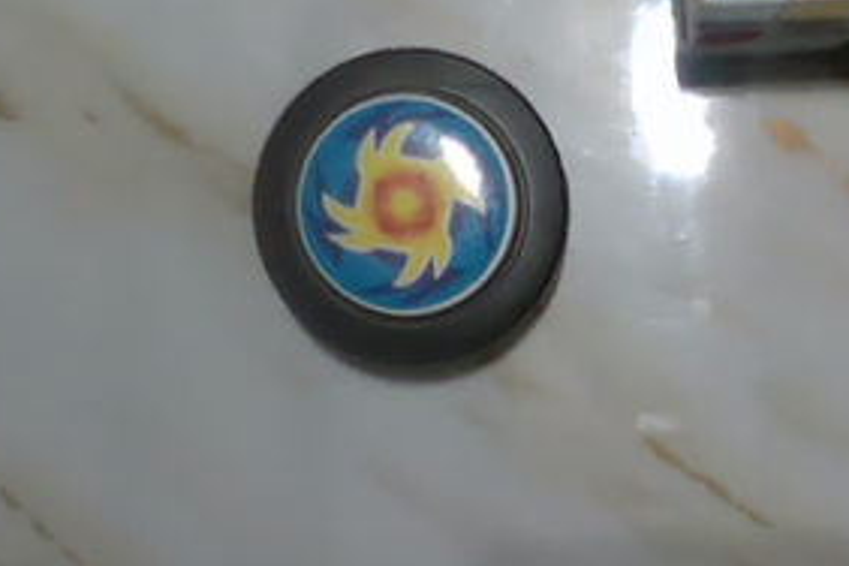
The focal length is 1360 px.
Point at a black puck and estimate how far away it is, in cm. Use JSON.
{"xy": [410, 191], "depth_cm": 31.0}
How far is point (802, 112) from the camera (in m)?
0.338
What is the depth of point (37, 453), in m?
0.342
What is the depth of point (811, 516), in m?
0.340
